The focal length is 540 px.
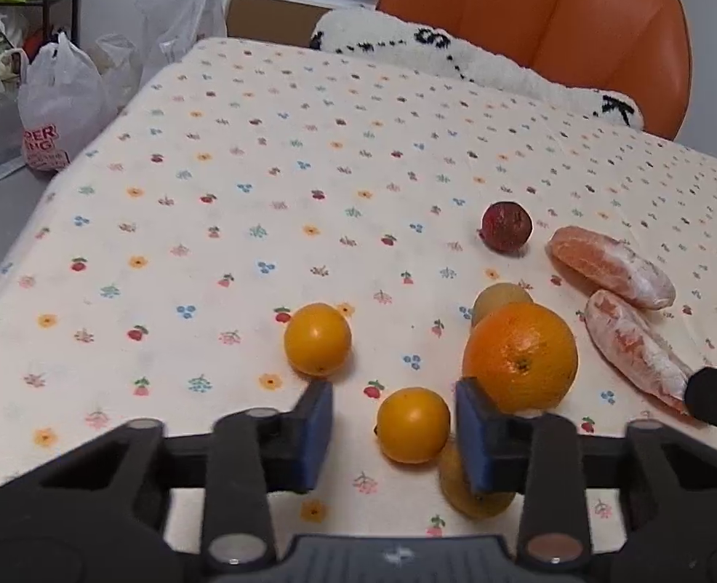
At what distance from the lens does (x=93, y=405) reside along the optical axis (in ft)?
0.54

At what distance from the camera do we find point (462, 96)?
42.2cm

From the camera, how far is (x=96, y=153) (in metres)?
0.26

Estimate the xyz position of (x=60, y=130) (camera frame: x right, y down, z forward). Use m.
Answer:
(-0.762, -0.393, 1.181)

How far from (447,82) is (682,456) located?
410mm

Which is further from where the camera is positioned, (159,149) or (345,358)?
(159,149)

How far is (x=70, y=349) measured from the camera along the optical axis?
0.577ft

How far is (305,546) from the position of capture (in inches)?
2.45

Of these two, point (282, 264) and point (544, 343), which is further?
point (282, 264)

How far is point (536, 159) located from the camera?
0.36 metres

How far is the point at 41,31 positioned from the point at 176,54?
49.2cm

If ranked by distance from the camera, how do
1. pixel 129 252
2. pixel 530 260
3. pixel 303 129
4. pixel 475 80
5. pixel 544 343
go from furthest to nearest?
1. pixel 475 80
2. pixel 303 129
3. pixel 530 260
4. pixel 129 252
5. pixel 544 343

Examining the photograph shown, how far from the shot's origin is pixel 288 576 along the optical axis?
57 millimetres

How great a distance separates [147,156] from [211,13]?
1293 millimetres

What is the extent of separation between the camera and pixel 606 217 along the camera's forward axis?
1.080 feet

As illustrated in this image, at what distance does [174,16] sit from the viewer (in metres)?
1.27

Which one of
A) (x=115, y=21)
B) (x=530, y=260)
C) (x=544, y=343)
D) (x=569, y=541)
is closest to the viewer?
(x=569, y=541)

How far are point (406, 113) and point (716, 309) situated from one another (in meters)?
0.25

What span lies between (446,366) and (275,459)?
0.389ft

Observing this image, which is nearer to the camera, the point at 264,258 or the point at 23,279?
the point at 23,279

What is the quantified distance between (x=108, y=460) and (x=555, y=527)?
7.8cm

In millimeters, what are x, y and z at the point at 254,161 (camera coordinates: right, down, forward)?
(-57, -69, 285)

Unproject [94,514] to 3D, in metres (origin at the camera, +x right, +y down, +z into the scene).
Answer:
(-0.037, 0.031, 0.064)
